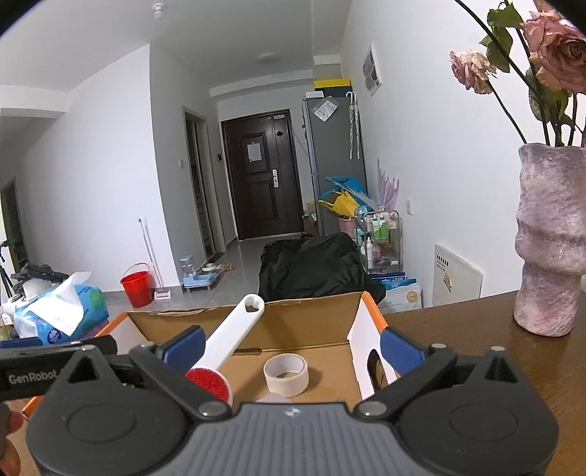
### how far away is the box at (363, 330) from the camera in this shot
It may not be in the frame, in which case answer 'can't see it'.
It's about 0.28 metres away.

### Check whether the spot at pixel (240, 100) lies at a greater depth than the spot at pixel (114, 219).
yes

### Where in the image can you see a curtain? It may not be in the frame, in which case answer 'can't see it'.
can't see it

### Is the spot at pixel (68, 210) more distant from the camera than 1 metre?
yes

